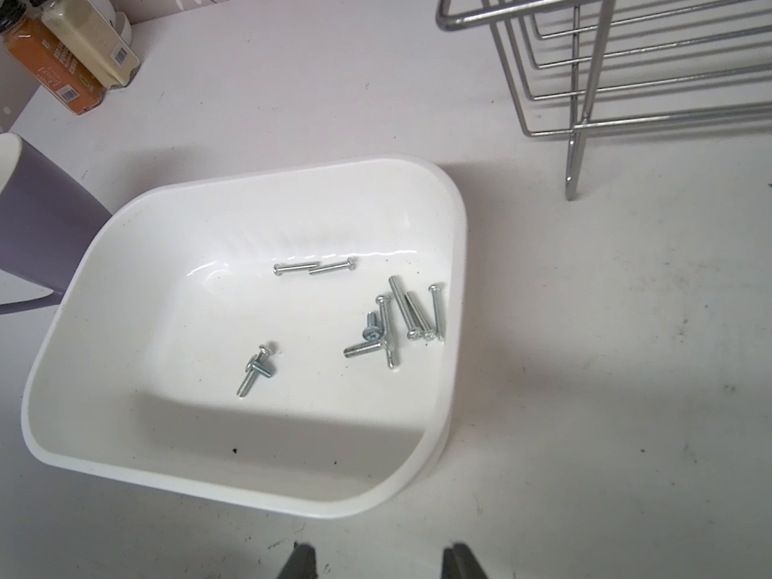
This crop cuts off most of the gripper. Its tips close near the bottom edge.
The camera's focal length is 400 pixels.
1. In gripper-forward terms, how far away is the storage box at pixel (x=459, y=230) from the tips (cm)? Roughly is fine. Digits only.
11
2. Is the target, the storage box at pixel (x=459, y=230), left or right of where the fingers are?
right
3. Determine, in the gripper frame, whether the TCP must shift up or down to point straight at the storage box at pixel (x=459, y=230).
up
